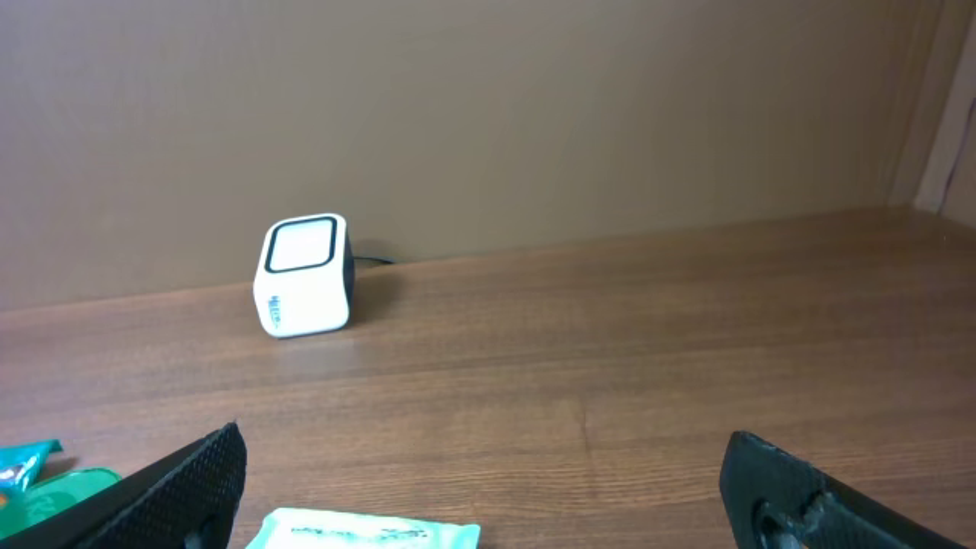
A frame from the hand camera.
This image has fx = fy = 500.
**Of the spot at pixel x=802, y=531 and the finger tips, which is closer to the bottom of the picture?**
The spot at pixel x=802, y=531.

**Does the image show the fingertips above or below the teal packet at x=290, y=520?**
Above.

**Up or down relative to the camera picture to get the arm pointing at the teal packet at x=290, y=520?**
Down.

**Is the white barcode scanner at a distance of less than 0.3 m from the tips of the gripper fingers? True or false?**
False.

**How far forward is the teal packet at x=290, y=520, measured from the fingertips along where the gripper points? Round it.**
0.12 m.

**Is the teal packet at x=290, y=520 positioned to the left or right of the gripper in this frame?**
Left.

